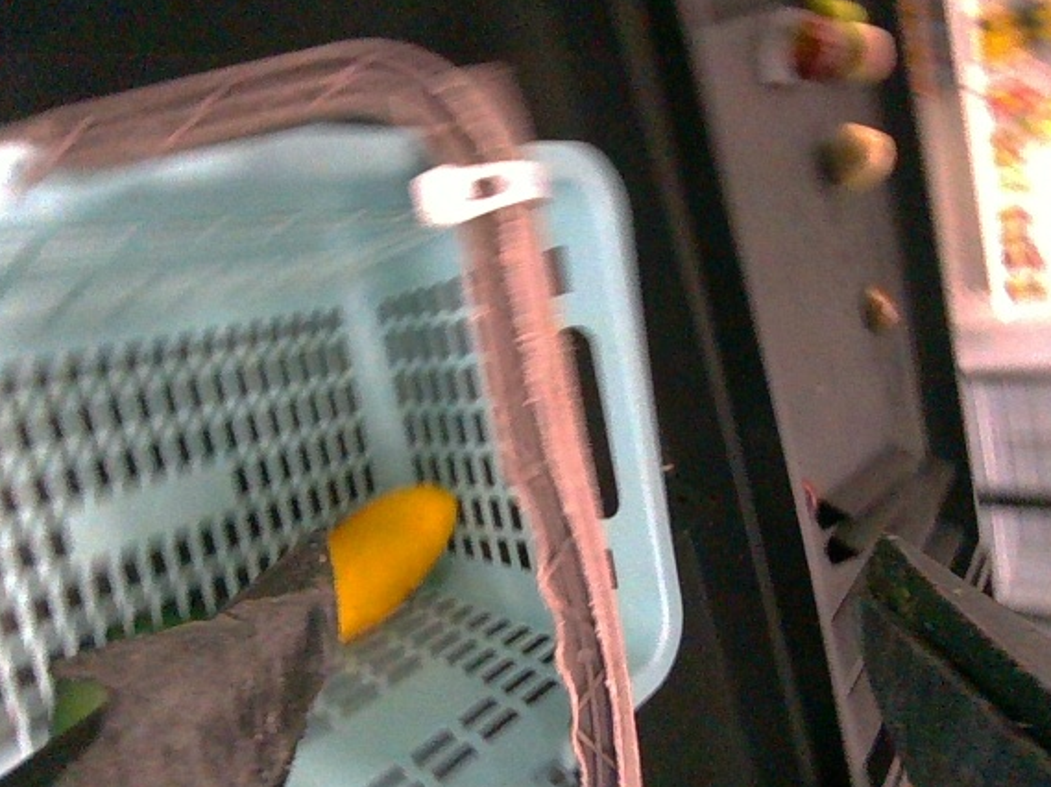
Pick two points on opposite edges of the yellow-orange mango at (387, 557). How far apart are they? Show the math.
Physical span ≈ 5.8 cm
Opposite edges: (347, 517), (416, 586)
Span in the image = sqrt((416 - 347)^2 + (586 - 517)^2) = 98 px
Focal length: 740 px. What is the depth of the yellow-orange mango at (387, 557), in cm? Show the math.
Distance from the camera = focal length * physical span / span in the image = 740 * 5.8 / 98 = 43.8 cm
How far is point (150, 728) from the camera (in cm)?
6.5
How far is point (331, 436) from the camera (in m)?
0.445
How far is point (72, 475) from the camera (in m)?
0.355
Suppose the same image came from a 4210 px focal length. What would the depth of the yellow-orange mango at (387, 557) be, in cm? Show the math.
Distance from the camera = focal length * physical span / span in the image = 4210 * 5.8 / 98 = 249.2 cm
